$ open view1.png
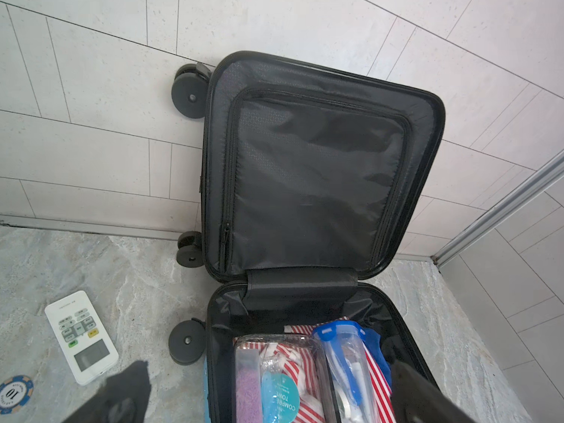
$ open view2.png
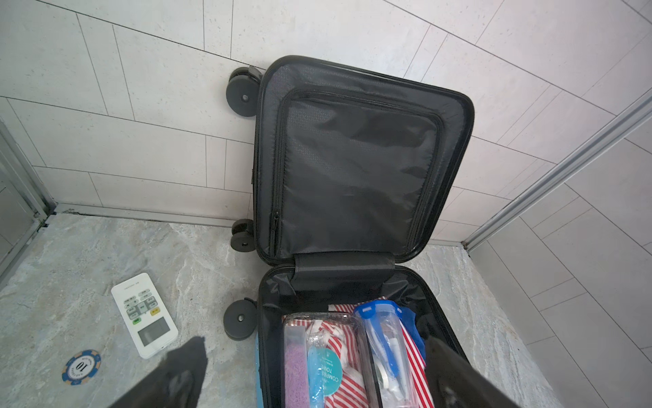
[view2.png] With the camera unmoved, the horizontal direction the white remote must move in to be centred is right.
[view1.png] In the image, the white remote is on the left.
